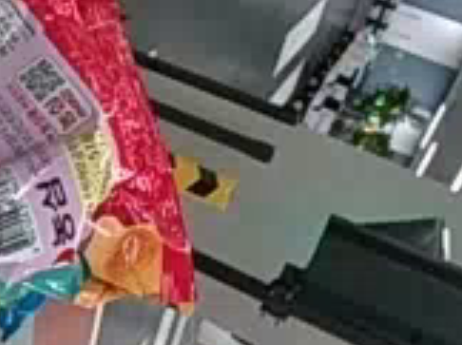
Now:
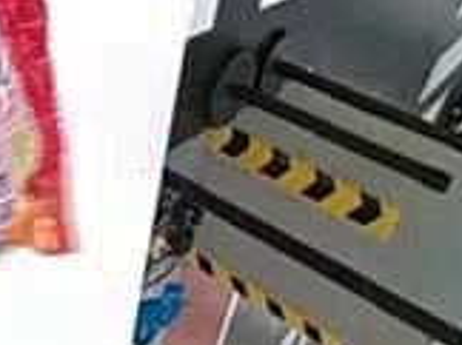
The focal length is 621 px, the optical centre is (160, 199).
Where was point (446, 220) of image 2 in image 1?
[272, 188]
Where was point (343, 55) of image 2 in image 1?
[188, 36]
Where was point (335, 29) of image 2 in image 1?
[175, 13]
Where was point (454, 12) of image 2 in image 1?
out of view
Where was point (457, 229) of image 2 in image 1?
[285, 194]
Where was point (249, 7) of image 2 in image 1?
out of view
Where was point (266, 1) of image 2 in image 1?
out of view
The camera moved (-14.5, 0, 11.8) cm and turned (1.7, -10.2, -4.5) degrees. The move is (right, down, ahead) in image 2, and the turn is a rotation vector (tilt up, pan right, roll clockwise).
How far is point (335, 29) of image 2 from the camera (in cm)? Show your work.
Match in image 1: (175, 13)
Lens distortion: small
With the camera's turn undone = (175, 13) rotated by (-1.7, 10.2, 4.5) degrees = (301, 35)
Disparity in x = 301 − 335 = -34 px
Pixels from centre = 301 − 160 = 141 px
Depth = (focal length × move right − pixels from centre × move ahead) ÷ disparity = (621 × (-14.5) − 141 × 11.8) ÷ (-34) = (-9004.5 − 1663.8) ÷ (-34) = -10668.3 ÷ (-34) = 313.8 cm
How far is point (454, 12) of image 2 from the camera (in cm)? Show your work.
Match in image 1: out of view, so can't triangulate
Depth by eye ≈ 565.2 cm
